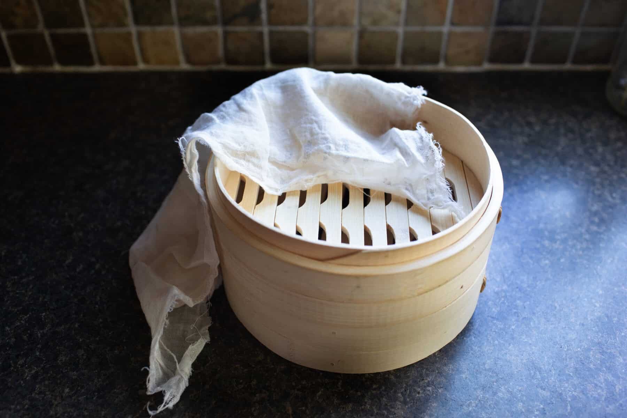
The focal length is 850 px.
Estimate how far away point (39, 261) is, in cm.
79.9
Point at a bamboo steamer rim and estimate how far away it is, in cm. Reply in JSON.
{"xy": [419, 243], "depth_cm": 64.3}
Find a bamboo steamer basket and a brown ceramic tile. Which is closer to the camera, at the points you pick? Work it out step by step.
Bamboo steamer basket: at (358, 274), depth ≈ 63.7 cm
Brown ceramic tile: at (29, 49), depth ≈ 105.3 cm
Depths: 63.7 < 105.3
Closer to the camera: bamboo steamer basket
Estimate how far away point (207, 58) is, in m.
1.055
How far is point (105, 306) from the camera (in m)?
0.761
